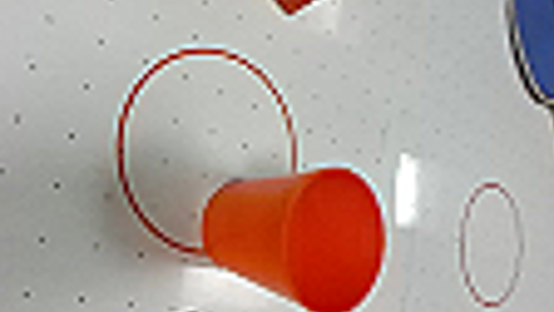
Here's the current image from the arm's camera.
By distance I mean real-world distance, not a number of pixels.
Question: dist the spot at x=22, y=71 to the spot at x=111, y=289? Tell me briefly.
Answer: I get 11.7 cm.

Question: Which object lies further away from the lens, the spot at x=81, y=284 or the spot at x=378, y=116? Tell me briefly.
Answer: The spot at x=378, y=116 is the more distant one.

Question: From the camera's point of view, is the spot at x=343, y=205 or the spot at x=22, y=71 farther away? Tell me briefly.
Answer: The spot at x=343, y=205 is the more distant one.

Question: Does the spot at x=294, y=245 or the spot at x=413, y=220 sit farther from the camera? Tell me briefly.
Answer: the spot at x=413, y=220

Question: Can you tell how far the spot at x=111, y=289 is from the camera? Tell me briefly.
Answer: About 23.2 cm from the camera.

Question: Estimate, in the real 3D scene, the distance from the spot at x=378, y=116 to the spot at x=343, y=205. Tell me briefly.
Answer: That's roughly 14.2 cm.

